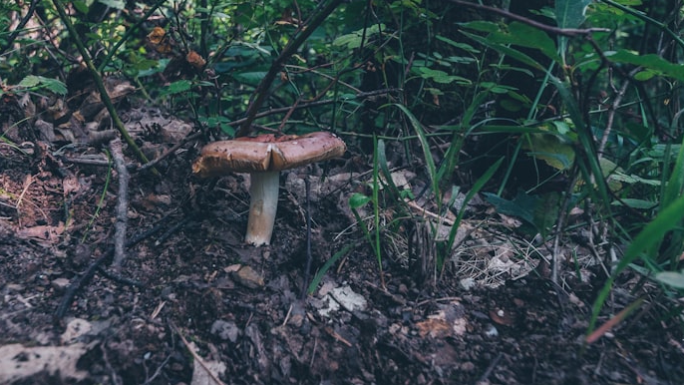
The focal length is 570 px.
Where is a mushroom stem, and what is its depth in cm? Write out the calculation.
Location: (262, 207)
Endpoints: (257, 245), (267, 172)
Span in the image = sqrt((267 - 257)^2 + (245 - 172)^2) = 74 px
True span ≈ 5.7 cm
Distance = focal length * true span / span in the image = 570 * 5.7 / 74 = 43.9 cm
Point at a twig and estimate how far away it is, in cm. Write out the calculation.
Location: (120, 203)
Endpoints: (119, 271), (120, 140)
Span in the image = sqrt((120 - 119)^2 + (271 - 140)^2) = 131 px
True span ≈ 9.8 cm
Distance = focal length * true span / span in the image = 570 * 9.8 / 131 = 42.6 cm
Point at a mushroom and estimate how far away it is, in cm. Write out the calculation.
Location: (265, 170)
Endpoints: (199, 176), (337, 138)
Span in the image = sqrt((337 - 199)^2 + (176 - 138)^2) = 143 px
True span ≈ 10.2 cm
Distance = focal length * true span / span in the image = 570 * 10.2 / 143 = 40.7 cm
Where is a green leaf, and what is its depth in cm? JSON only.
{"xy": [671, 70], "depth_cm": 31.4}
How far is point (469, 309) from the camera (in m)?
0.389
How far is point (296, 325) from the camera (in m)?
0.371
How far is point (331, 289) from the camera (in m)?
0.402
